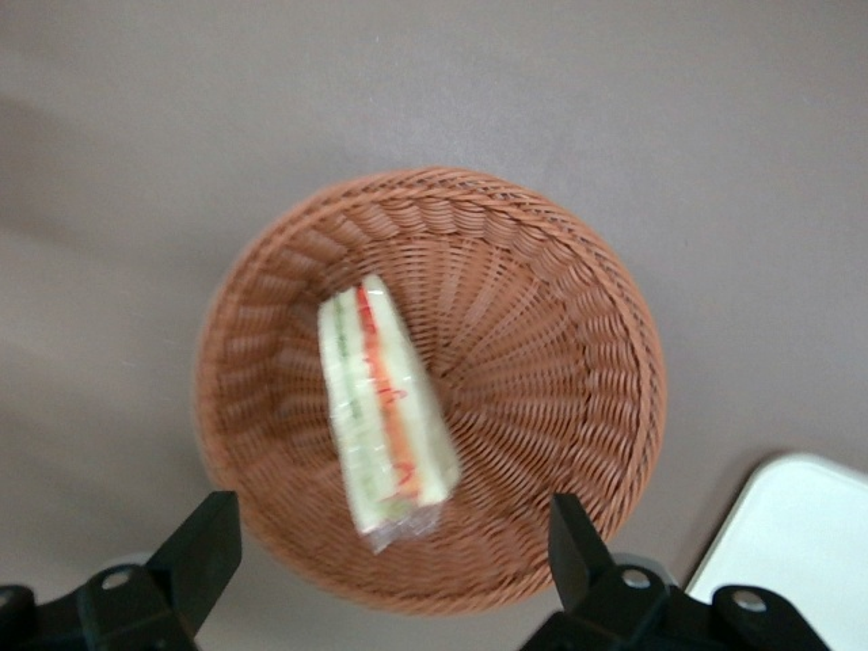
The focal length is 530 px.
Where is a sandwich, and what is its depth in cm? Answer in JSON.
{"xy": [383, 404], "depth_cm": 28.5}
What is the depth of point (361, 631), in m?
0.423
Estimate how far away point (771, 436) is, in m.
0.379
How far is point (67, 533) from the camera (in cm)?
41.1
